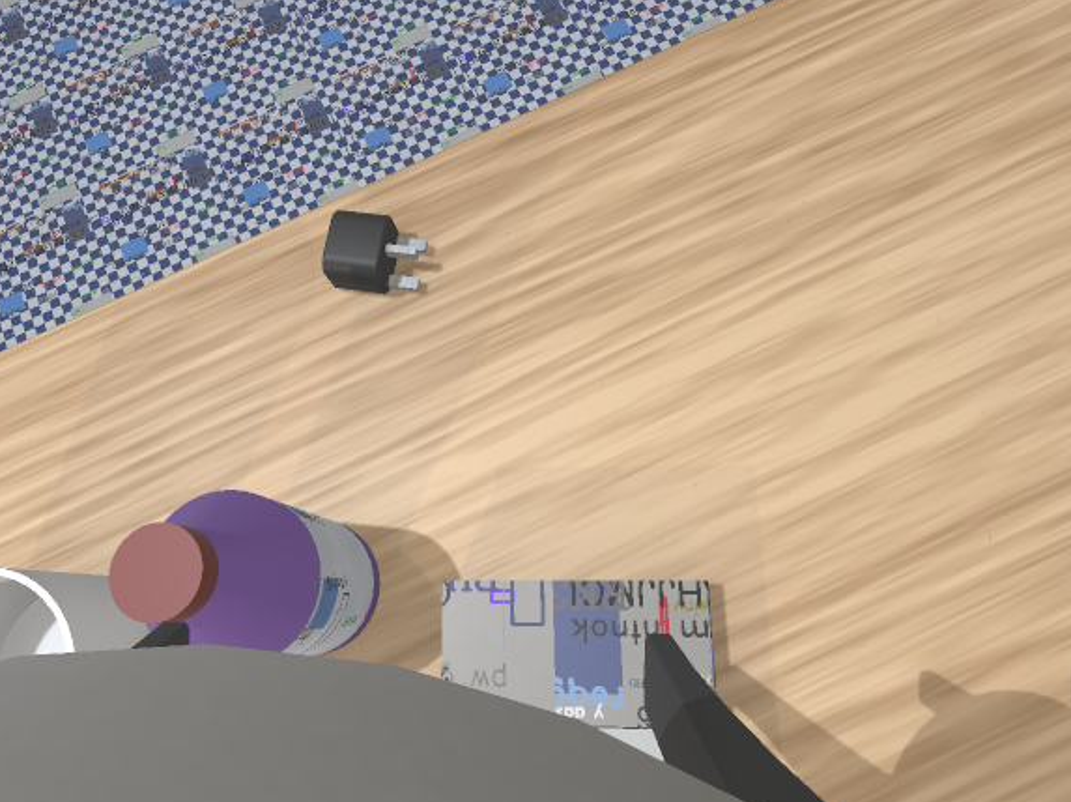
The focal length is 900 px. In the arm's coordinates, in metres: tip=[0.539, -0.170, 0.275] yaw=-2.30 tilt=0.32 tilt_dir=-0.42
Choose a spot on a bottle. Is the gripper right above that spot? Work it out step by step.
Bottle: at (249, 574)
Going straight down, the gripper lands at: (524, 627)
Error right in the picture ~ -0.085 m
Error up in the picture ~ 0.018 m
Picture right, in the arm's axes = (cos(yaw), sin(yaw)) = (cos(-2.30), sin(-2.30)) = (-0.666, -0.746)
Picture up, in the arm's axes = (-sin(yaw), cos(yaw)) = (0.746, -0.666)
Move = error right * picture right + error up * picture up = -0.085 * (-0.666, -0.746) + 0.018 * (0.746, -0.666) = (0.070, 0.051) m
Goal = tip + move = (0.539, -0.170) + (0.070, 0.051) = (0.609, -0.119) m
Length of the move = sqrt(0.070**2 + 0.051**2) = 0.087 m
Lined up (within 0.02 m)? 0.087 >= 0.02, so no
